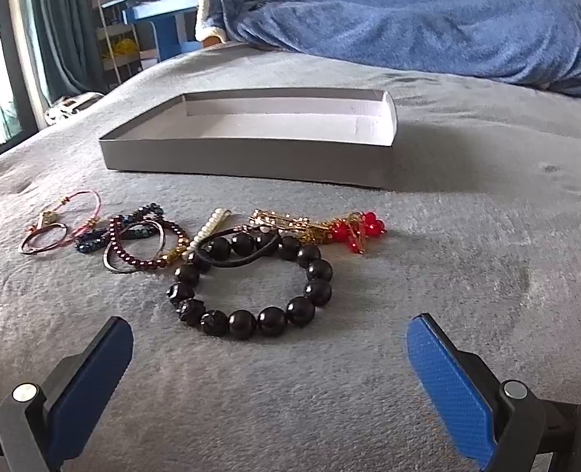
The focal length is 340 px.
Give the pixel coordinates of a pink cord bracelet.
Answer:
(69, 223)

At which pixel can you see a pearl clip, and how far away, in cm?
[209,229], 22.9 cm

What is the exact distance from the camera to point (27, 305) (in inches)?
6.69

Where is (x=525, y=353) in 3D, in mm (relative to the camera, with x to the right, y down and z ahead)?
(119, 59, 135)

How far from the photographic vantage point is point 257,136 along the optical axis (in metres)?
0.377

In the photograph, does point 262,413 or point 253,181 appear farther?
point 253,181

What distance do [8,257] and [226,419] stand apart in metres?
0.232

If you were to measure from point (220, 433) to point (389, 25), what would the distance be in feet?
3.445

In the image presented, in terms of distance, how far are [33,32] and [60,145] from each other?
68.19 inches

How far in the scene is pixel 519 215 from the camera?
231 mm

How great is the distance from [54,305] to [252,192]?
0.565 ft

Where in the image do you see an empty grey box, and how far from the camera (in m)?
(248, 156), 0.279 m

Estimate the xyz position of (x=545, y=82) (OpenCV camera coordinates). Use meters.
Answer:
(0.706, -0.406, 0.671)

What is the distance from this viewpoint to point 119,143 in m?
0.302

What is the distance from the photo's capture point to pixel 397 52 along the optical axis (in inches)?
33.55

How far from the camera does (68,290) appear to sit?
18.4cm

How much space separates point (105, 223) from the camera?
9.82 inches

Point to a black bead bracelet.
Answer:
[250,284]

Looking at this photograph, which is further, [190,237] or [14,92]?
[14,92]

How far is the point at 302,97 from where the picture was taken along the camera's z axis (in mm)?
421

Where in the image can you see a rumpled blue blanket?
(426, 23)

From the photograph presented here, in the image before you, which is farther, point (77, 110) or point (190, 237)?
point (77, 110)
